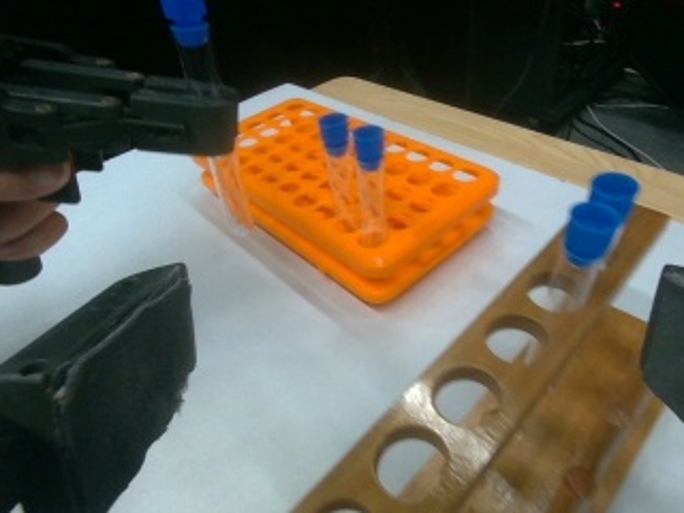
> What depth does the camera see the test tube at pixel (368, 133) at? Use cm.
23.3 centimetres
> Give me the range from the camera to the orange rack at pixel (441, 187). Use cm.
31.8 centimetres
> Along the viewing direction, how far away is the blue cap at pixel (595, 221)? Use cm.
15.5 centimetres
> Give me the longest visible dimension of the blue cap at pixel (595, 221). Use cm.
2.2 centimetres
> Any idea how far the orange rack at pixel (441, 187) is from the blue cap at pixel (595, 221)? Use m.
0.169 metres
